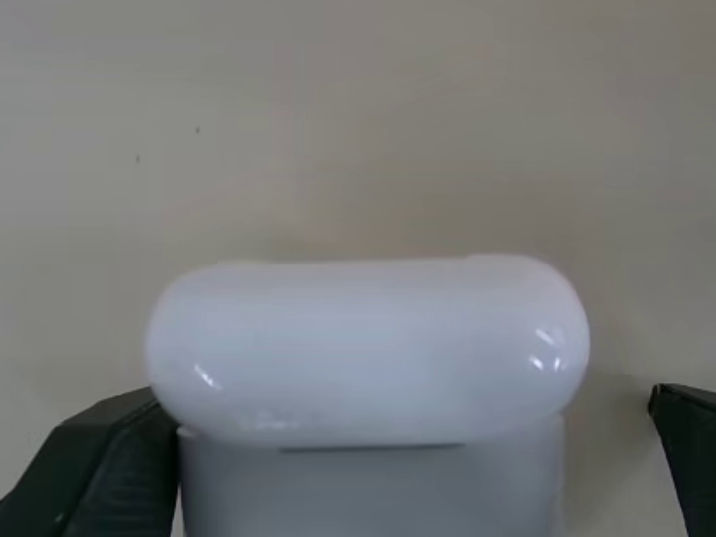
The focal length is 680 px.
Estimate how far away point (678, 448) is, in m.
0.094
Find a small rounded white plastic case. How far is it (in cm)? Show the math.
Location: (366, 408)
Endpoints: (181, 459), (562, 446)
Size in pixels = sqrt((562 - 181)^2 + (459 - 446)^2) = 381 px
True size: about 4.6 cm
Distance = focal length * true size / size in pixels = 680 * 4.6 / 381 = 8.2 cm
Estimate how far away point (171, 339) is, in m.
0.076
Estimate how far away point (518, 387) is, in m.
0.075
